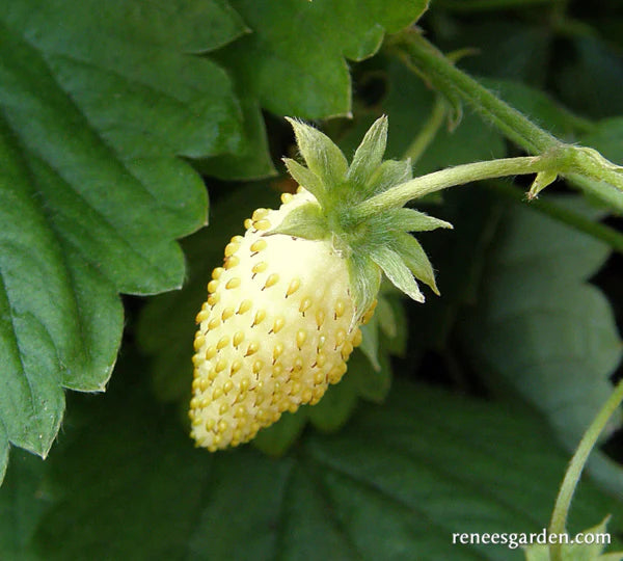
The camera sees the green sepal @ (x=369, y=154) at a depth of 8.8 cm.
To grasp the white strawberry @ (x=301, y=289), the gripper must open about 1.1 cm.
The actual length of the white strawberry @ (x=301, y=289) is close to 2.5 cm.
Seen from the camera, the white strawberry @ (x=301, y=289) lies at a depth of 8.8 cm.
